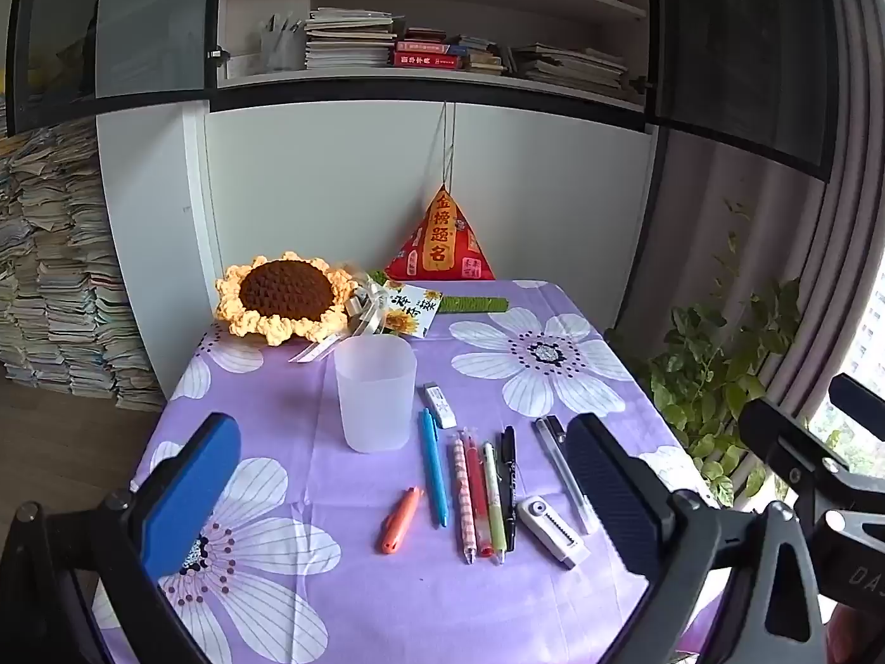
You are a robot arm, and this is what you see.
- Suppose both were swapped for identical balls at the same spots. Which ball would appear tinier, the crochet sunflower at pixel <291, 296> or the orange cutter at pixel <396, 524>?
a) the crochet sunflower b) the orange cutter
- a
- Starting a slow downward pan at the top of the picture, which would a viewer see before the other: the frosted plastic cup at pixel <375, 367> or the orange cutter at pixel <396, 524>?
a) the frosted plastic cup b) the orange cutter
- a
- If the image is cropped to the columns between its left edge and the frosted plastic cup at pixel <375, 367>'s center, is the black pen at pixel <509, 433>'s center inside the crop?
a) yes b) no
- b
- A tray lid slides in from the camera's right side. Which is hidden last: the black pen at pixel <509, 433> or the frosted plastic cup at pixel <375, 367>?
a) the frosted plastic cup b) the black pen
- a
